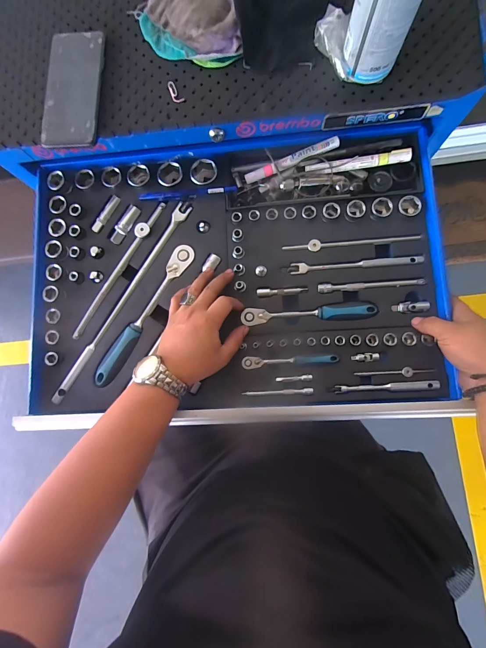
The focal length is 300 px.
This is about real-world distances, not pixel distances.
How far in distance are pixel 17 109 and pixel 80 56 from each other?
11.3cm

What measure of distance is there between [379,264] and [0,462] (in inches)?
72.81

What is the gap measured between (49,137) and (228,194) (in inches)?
9.66

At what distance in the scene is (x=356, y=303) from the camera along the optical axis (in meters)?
0.426

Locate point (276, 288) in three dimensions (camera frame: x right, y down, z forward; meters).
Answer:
(0.049, -0.052, 0.438)

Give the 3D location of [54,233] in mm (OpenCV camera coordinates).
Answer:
(-295, -141, 467)

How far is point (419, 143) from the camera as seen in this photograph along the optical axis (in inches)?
16.95

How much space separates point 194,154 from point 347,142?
228 millimetres

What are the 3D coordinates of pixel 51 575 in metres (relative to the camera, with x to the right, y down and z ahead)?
(-0.178, 0.234, 0.279)

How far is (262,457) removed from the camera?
0.419 metres

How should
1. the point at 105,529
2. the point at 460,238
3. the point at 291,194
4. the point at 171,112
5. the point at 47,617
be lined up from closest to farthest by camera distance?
1. the point at 47,617
2. the point at 105,529
3. the point at 171,112
4. the point at 291,194
5. the point at 460,238

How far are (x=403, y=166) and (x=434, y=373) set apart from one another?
0.969 ft

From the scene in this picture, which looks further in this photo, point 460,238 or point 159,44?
point 460,238

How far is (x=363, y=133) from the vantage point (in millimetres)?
430

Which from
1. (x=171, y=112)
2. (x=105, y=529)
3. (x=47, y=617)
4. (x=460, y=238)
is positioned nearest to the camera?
(x=47, y=617)

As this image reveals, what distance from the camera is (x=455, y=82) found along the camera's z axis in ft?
1.189

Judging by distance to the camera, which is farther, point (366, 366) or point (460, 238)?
point (460, 238)

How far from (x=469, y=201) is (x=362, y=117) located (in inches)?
49.38

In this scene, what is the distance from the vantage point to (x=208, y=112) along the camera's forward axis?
15.10 inches

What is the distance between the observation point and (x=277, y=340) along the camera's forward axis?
0.420m

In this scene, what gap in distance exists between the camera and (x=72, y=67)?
1.308ft

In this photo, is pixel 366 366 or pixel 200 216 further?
pixel 200 216

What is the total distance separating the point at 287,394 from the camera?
41.4 cm
